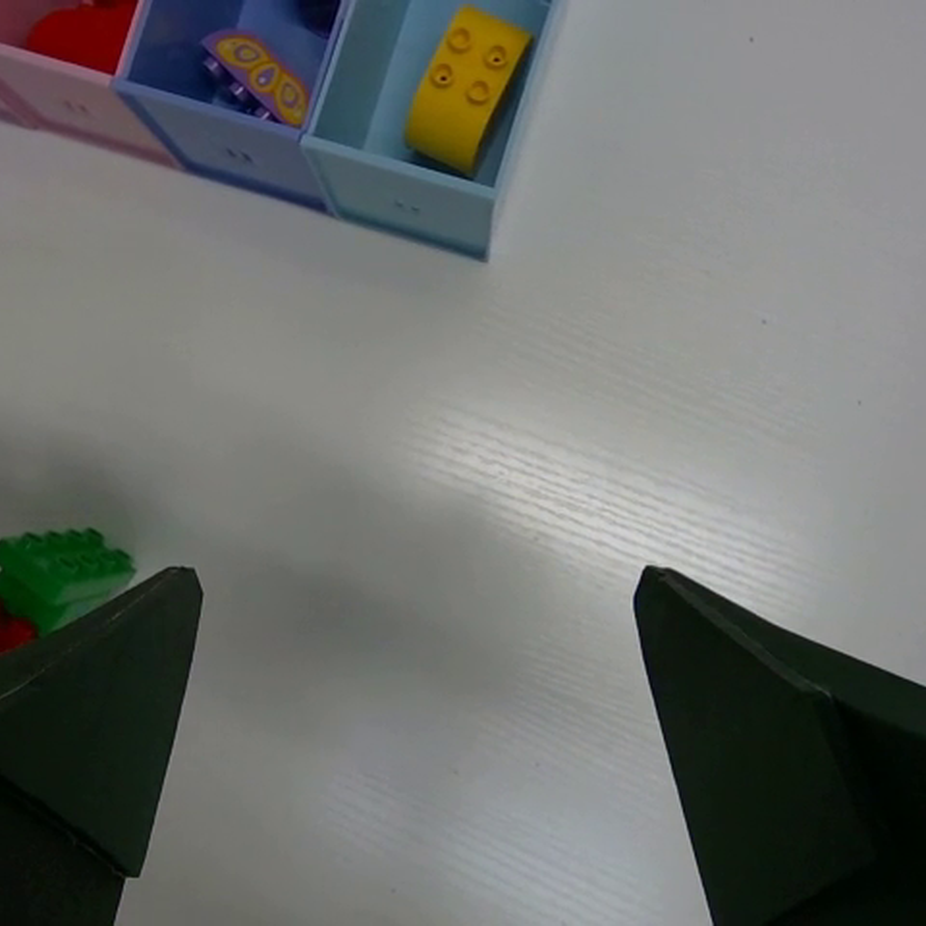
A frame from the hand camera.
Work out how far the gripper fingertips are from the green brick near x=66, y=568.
Around 197 mm.
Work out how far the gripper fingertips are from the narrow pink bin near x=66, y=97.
Around 271 mm.
